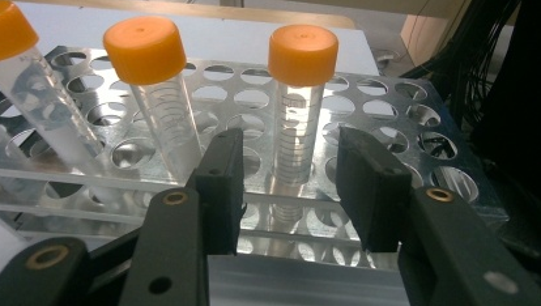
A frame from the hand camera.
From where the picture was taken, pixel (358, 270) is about 17 cm away.
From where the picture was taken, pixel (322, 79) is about 9 cm away.
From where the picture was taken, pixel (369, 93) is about 17 cm away.
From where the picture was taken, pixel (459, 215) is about 6 cm away.
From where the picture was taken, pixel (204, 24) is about 39 cm away.
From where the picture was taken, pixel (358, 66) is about 33 cm away.
